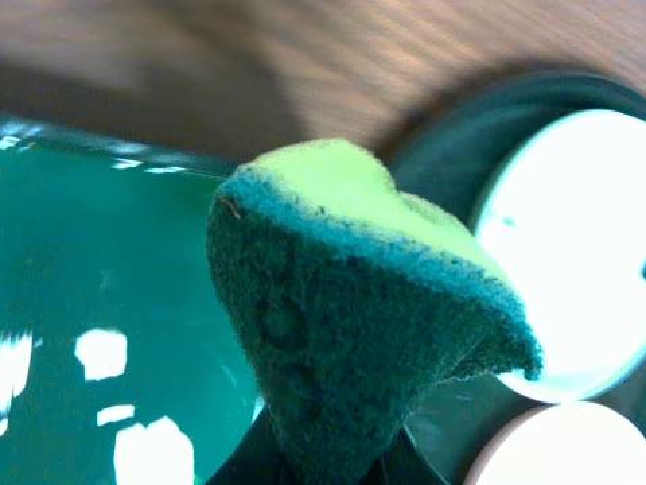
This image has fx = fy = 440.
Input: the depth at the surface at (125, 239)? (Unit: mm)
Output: 194 mm
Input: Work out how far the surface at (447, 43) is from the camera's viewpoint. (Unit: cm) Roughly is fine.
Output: 24 cm
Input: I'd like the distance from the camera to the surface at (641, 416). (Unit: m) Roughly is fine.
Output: 0.37 m
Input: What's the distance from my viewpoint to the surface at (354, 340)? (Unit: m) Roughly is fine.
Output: 0.06 m
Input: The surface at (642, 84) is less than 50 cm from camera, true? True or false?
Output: true
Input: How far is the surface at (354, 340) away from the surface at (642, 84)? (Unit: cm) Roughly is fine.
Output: 35 cm
